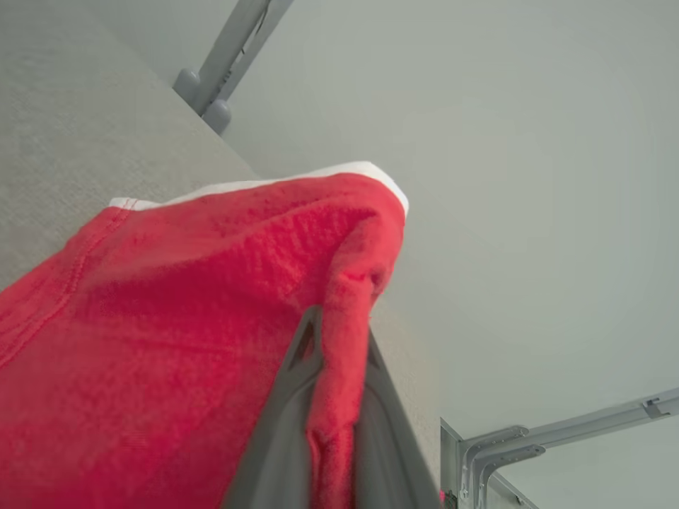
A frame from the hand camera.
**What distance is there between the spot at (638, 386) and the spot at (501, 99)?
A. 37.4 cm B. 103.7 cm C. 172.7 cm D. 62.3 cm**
D

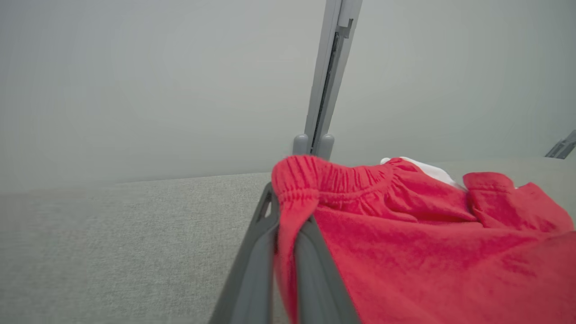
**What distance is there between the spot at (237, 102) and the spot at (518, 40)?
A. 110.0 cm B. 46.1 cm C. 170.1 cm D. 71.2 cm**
D

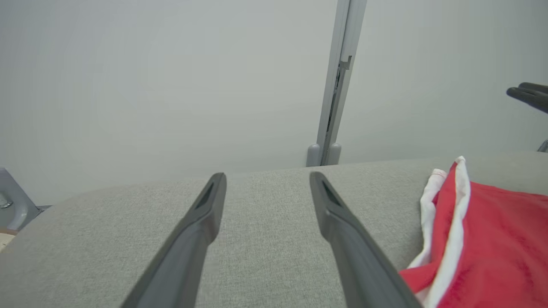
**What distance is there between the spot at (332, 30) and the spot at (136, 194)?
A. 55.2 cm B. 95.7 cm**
A

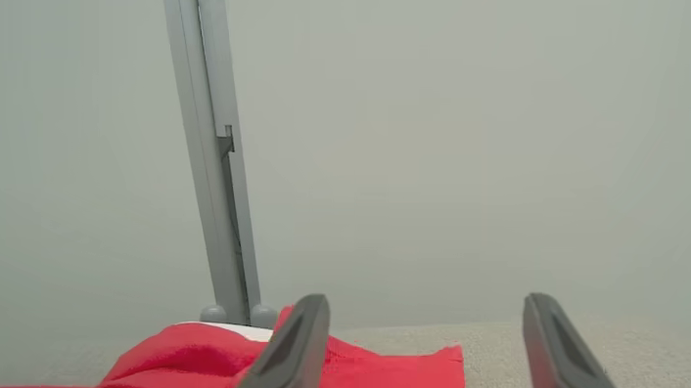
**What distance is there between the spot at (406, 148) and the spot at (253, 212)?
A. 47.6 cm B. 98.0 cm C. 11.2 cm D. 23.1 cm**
D

